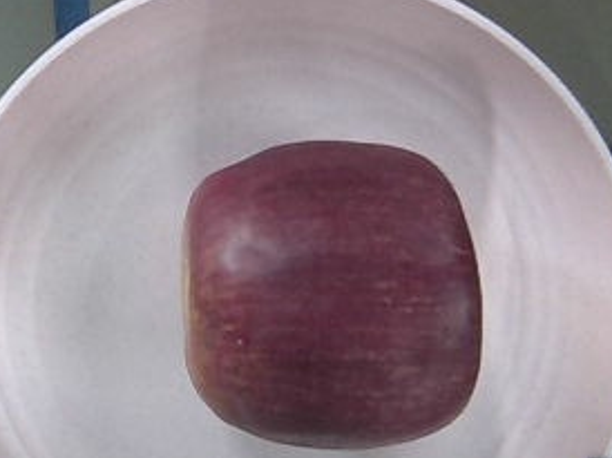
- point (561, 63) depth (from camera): 30.9 centimetres
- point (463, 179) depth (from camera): 30.3 centimetres
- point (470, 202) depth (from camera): 30.5 centimetres
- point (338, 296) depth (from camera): 23.1 centimetres
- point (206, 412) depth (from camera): 31.1 centimetres
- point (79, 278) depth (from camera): 29.9 centimetres
